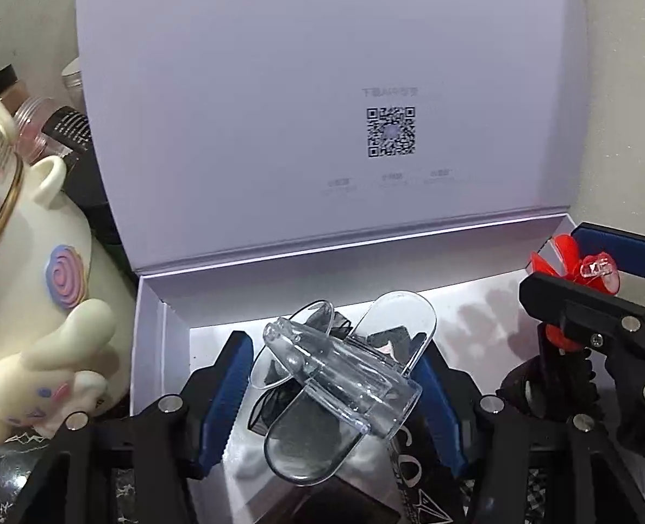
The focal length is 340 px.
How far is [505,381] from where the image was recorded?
0.14m

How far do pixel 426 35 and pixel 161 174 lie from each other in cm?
10.9

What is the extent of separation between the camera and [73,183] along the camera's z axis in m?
0.14

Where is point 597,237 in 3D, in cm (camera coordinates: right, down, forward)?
(12.6, -1.0, 11.4)

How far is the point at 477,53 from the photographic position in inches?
3.94

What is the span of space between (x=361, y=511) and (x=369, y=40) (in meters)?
0.17

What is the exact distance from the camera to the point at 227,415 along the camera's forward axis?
0.09 meters

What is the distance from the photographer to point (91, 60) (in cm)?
8.1

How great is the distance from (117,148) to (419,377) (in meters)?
0.13

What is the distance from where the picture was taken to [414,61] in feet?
0.33

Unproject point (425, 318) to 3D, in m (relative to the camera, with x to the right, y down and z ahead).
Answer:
(0.036, 0.020, 0.112)

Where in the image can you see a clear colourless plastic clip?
(338, 366)

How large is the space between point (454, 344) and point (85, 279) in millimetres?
176

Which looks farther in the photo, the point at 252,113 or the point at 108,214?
the point at 108,214

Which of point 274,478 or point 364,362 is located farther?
point 274,478

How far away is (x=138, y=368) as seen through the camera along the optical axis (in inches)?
4.34

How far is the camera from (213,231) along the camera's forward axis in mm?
125

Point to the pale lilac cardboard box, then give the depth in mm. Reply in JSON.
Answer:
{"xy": [319, 64], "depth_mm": 98}

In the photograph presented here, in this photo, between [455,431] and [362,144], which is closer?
[455,431]
